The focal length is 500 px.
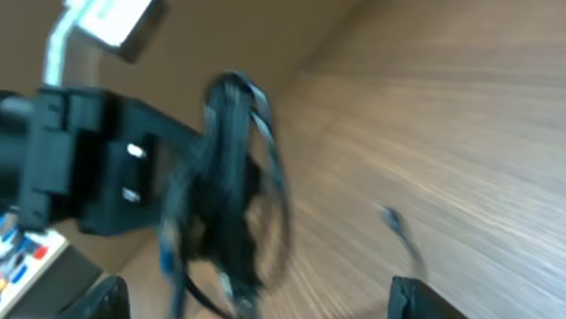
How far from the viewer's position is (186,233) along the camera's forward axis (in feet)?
0.69

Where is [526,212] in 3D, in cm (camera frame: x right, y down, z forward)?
(17.7, 3.8, 37.6)

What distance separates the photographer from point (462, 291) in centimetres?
37.2

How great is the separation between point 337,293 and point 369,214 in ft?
0.28

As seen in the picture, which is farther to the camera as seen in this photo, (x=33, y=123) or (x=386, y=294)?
(x=386, y=294)

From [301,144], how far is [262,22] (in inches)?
11.48

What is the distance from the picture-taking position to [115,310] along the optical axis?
8.6cm

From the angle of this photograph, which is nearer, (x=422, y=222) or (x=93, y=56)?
(x=93, y=56)

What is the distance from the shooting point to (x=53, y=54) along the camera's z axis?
228mm

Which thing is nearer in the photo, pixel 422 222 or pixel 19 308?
pixel 422 222

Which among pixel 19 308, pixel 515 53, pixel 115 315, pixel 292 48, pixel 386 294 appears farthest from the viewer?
pixel 19 308

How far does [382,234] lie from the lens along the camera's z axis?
474 mm

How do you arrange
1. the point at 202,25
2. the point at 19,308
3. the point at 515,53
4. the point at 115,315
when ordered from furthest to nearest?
1. the point at 19,308
2. the point at 202,25
3. the point at 515,53
4. the point at 115,315

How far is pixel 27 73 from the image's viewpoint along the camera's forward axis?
783mm

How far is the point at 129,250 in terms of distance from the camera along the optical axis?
91.3 cm

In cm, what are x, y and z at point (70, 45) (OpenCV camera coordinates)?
(-10.0, -5.3, 22.8)

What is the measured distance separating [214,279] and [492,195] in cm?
36.7

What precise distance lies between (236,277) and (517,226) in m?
0.24

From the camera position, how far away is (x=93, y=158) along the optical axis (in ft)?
0.75

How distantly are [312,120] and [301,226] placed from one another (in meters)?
0.21

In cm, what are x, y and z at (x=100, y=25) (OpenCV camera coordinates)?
(-8.6, -6.3, 22.8)

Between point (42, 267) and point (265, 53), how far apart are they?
1.43 metres

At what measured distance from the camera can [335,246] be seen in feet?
1.68
